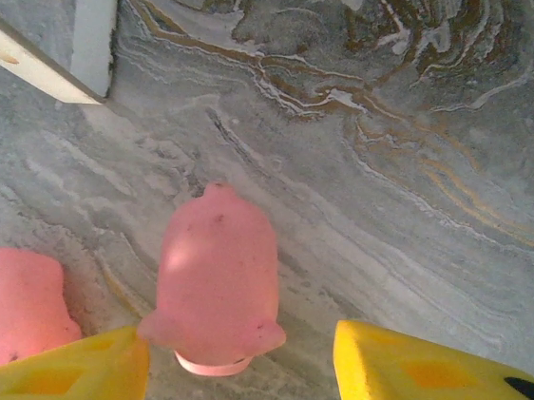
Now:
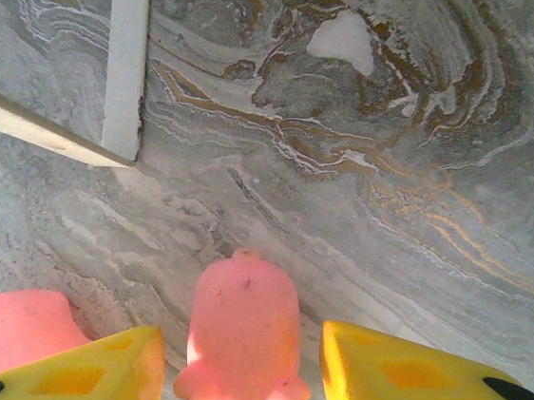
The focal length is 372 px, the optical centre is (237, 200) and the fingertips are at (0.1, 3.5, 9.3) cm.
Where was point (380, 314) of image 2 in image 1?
[365, 265]
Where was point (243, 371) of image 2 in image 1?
[214, 315]
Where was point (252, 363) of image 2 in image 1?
[223, 304]
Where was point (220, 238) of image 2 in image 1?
[197, 182]
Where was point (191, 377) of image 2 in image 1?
[158, 321]
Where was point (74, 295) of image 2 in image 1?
[40, 243]
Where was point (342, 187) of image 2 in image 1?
[327, 129]
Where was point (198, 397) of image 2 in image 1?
[164, 342]
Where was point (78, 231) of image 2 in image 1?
[44, 175]
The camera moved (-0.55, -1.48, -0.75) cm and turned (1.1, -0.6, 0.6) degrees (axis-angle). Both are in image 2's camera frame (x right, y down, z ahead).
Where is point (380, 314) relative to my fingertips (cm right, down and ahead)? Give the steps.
Match in image 1: (365, 265)
Lens distortion: small
Without the rotation = (365, 265) rotated by (-1.1, 0.6, -0.6) degrees = (371, 271)
Parallax in y = 271 − 314 = -43 px
Pixels from centre = 271 − 200 = 71 px
Depth = (focal length × move down − pixels from centre × move ahead) / parallax = (372 × (-1.48) − 71 × (-0.75)) / (-43) = (-550.56 − (-53.25)) / (-43) = -497.31 / (-43) = 11.6 cm
Right of the camera = (x − centre x) × depth / focal length = (380 − 237) × 11.6 / 372 = 4.5 cm
Down from the camera = (y − centre y) × depth / focal length = (314 − 200) × 11.6 / 372 = 3.6 cm
Offset = (right, down, depth) − fingertips = (4.5, 3.6, 11.6) − (0.1, 3.5, 9.3) = (4.4, 0.1, 2.3) cm
Would closing now pinch that exact spot? no
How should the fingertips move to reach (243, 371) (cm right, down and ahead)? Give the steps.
Match in image 1: (214, 315)
Lens distortion: small
Without the rotation = (214, 315) rotated by (-1.1, 0.6, -0.6) degrees = (219, 323)
Parallax in y = 323 − 371 = -48 px
Pixels from centre = 323 − 200 = 123 px
Depth = (focal length × move down − pixels from centre × move ahead) / parallax = (372 × (-1.48) − 123 × (-0.75)) / (-48) = (-550.56 − (-92.25)) / (-48) = -458.31 / (-48) = 9.5 cm
Right of the camera = (x − centre x) × depth / focal length = (243 − 237) × 9.5 / 372 = 0.2 cm
Down from the camera = (y − centre y) × depth / focal length = (371 − 200) × 9.5 / 372 = 4.4 cm
Offset = (right, down, depth) − fingertips = (0.2, 4.4, 9.5) − (0.1, 3.5, 9.3) = (0.1, 0.9, 0.2) cm
Would closing now pinch that exact spot? yes
